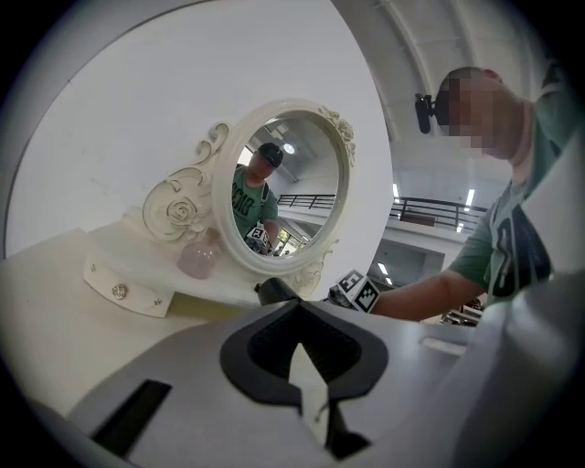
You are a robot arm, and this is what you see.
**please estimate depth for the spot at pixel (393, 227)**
I'd estimate 275.2 centimeters.

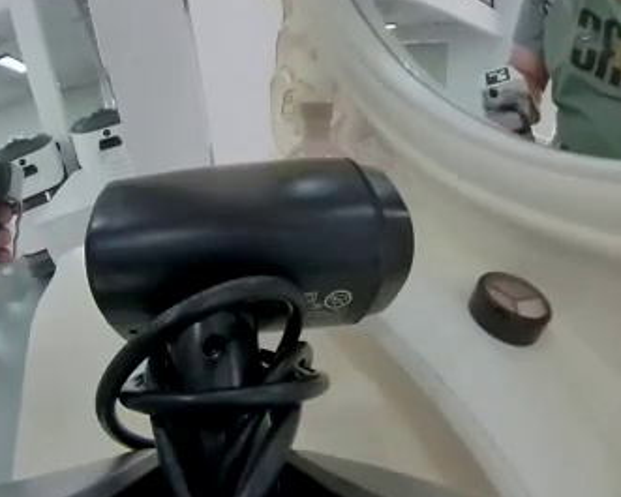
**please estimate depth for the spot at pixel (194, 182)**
I'd estimate 9.2 centimeters.

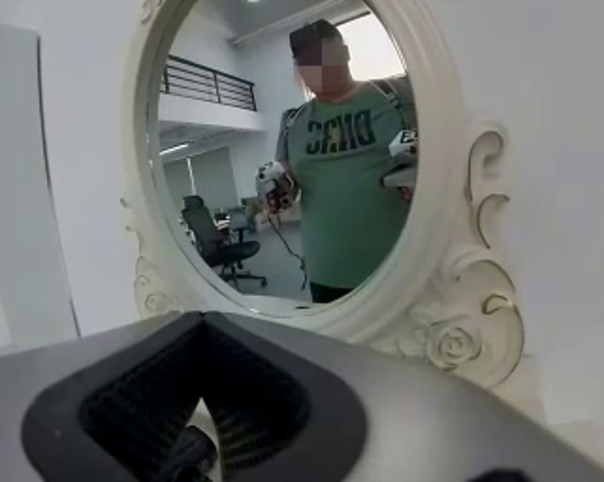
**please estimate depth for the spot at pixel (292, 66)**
I'd estimate 36.9 centimeters.

